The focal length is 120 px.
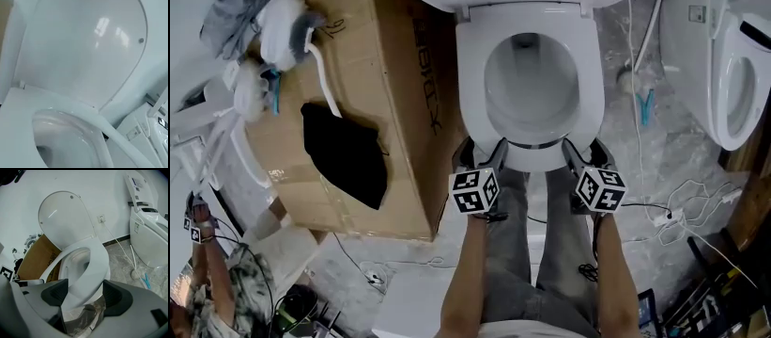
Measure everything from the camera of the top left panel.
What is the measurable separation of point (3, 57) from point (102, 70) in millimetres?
445

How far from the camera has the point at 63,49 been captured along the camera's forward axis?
341 millimetres

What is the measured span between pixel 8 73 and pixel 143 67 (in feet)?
2.57

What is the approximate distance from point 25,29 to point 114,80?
0.32 meters

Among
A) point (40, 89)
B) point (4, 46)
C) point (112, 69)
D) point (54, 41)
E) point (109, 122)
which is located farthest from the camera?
point (109, 122)

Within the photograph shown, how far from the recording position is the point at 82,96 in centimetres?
43.5

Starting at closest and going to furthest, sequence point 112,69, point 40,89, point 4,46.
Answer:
point 40,89 → point 112,69 → point 4,46

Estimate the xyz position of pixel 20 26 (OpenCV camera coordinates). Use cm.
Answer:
(-24.8, -26.5, 47.1)

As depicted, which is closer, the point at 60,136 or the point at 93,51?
the point at 93,51

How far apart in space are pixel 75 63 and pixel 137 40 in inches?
8.54

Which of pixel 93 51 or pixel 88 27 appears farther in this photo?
pixel 93 51

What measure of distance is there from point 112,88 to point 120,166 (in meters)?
0.62

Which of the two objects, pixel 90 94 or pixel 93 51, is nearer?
pixel 93 51

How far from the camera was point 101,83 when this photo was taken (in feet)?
1.42

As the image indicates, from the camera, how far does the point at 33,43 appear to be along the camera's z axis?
303 millimetres

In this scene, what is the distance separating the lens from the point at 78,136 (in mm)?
414

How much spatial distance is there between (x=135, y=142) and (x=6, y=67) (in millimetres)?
881

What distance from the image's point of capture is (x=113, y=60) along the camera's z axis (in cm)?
40.6

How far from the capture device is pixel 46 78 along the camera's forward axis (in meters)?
0.36

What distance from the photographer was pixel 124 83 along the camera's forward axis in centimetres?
45.3

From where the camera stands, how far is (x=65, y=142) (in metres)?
0.42

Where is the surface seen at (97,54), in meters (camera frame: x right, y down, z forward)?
(0.042, -0.088, 0.382)

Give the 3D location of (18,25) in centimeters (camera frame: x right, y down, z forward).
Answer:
(-25.6, -26.9, 46.6)
